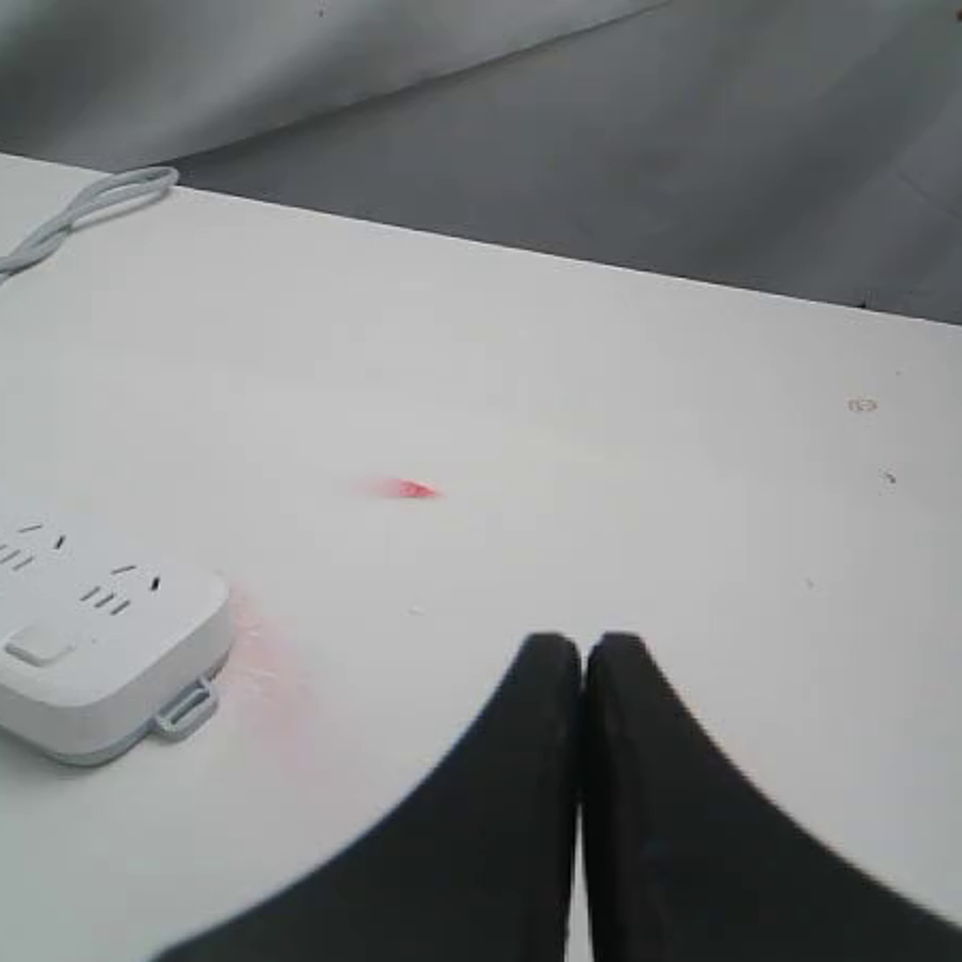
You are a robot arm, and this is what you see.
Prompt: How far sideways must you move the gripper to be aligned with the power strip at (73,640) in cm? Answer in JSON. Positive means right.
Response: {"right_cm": -14.9}

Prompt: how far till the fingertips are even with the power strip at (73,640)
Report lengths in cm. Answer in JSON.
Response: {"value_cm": 18.3}

